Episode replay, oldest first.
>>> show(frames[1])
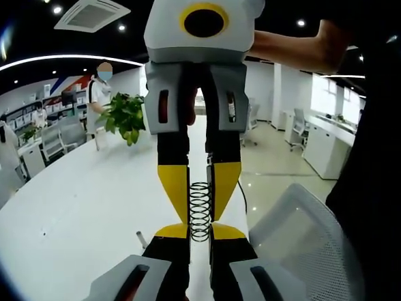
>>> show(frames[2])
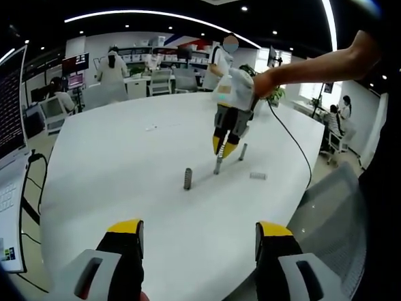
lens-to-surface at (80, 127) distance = 0.56 meters
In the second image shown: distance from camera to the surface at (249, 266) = 0.18 meters
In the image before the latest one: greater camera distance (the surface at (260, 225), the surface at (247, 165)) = The surface at (247, 165)
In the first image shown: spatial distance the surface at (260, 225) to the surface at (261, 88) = 5.45 meters
